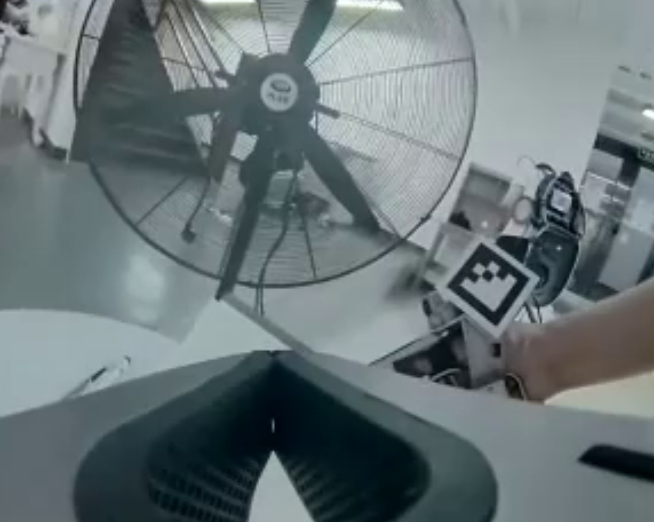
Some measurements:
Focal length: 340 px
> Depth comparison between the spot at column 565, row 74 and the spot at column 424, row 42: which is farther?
The spot at column 565, row 74
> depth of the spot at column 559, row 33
Around 102.0 in
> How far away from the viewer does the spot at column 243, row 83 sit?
Around 20.3 in
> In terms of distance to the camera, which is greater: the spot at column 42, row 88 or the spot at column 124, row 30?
The spot at column 42, row 88
